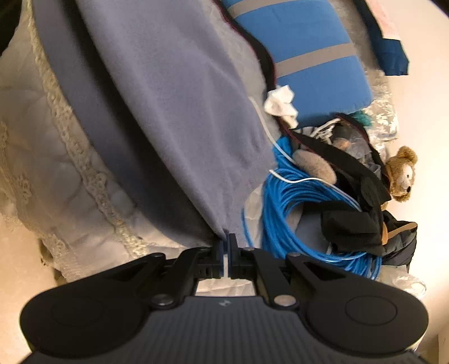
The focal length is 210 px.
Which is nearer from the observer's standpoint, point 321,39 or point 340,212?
point 340,212

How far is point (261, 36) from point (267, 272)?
0.59 m

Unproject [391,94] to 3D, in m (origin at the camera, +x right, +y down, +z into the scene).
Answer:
(0.611, -0.348, 0.515)

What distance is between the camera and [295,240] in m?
0.29

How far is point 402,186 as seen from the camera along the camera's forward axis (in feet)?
2.10

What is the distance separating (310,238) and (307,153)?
0.701 ft

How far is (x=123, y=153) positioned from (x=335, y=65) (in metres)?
0.60

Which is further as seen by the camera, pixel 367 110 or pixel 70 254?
pixel 367 110

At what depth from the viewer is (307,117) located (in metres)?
0.53

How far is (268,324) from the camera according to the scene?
1.82 inches

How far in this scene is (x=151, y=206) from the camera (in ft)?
0.50

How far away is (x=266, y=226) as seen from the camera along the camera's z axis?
30.9 centimetres

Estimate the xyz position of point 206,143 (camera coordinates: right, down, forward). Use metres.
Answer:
(-0.014, -0.038, 0.167)

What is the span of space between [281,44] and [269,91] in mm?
160

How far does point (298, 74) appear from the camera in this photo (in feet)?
1.57

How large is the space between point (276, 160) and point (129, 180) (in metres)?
0.36

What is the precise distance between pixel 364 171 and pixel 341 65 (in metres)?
0.31

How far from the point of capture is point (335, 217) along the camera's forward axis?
359 mm

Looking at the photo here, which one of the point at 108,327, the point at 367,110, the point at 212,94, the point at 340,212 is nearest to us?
the point at 108,327

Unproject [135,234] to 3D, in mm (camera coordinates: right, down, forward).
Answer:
(-66, 33, 146)

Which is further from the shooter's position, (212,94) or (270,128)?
(270,128)

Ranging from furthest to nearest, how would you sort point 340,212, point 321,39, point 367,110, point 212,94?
1. point 367,110
2. point 321,39
3. point 340,212
4. point 212,94

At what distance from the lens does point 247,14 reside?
422 mm
